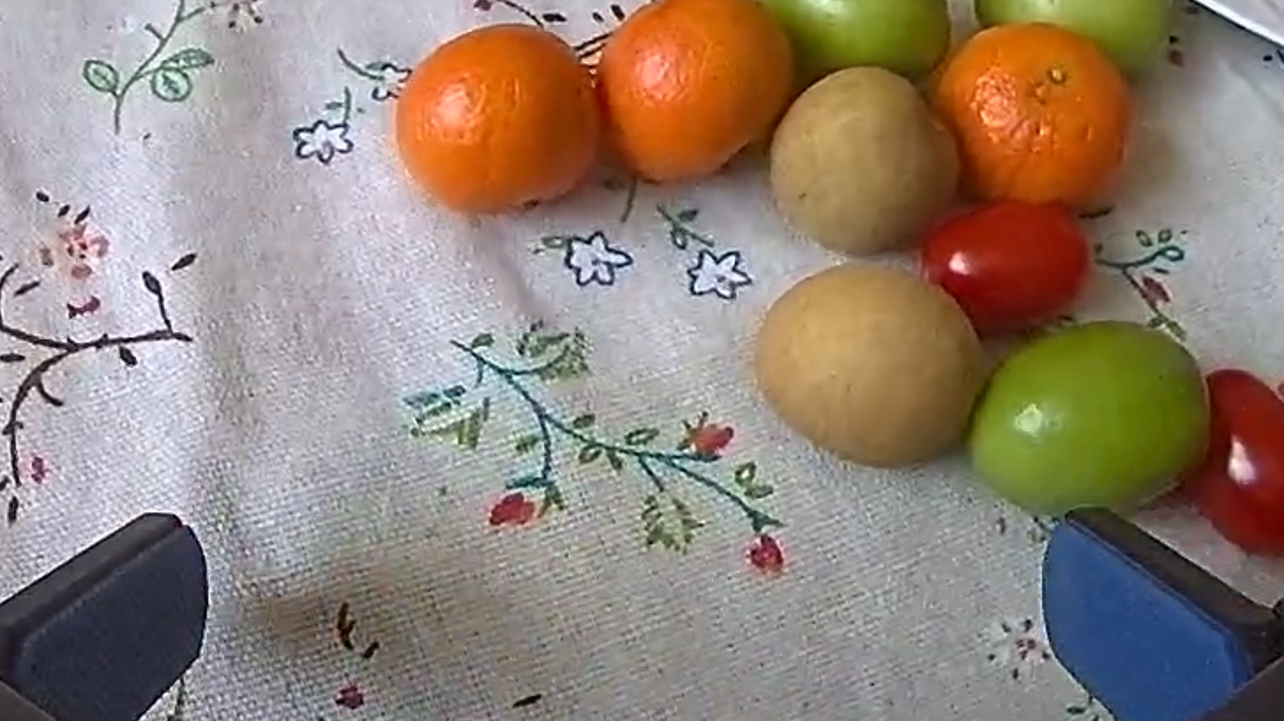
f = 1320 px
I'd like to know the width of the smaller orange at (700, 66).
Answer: 1.2 inches
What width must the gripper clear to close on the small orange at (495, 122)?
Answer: 1.2 inches
